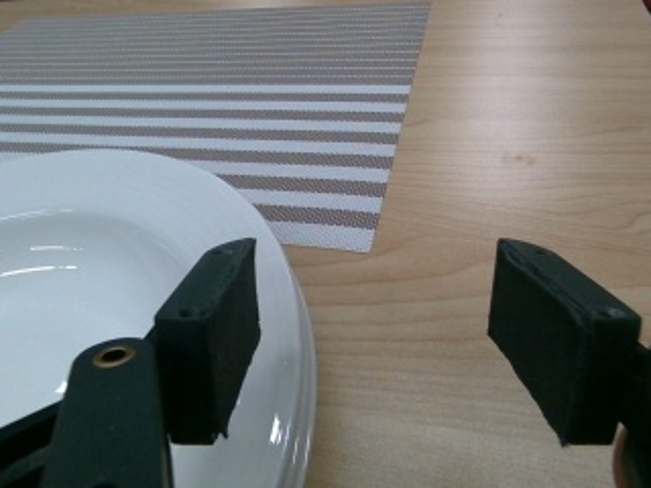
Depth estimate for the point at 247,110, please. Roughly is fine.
12 in.
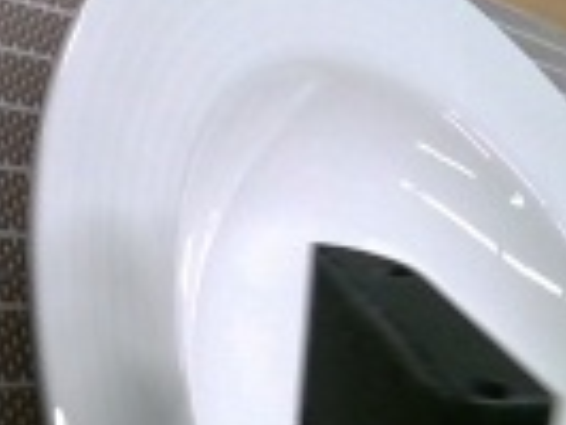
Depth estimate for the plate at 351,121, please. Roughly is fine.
8 in.
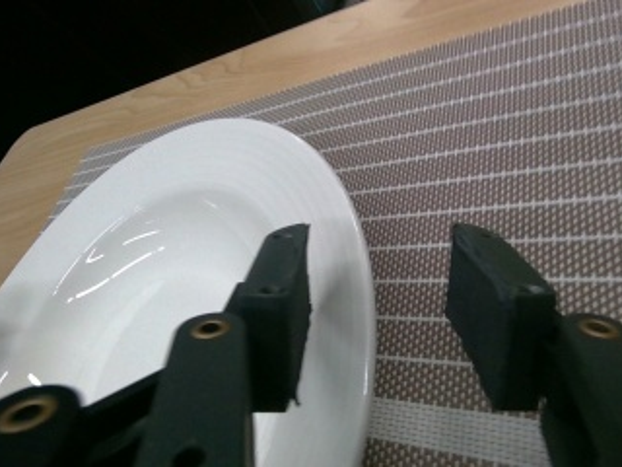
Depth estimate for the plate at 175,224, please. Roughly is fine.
8 in.
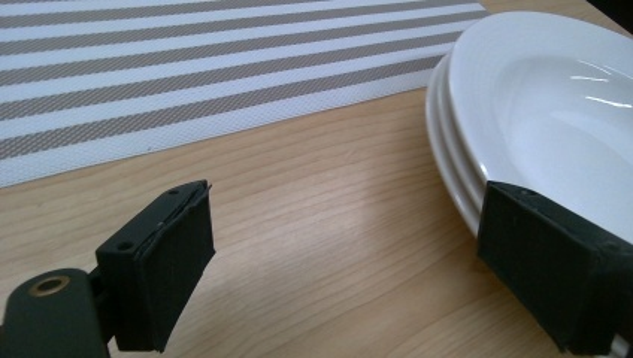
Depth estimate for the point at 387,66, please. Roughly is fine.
9 in.
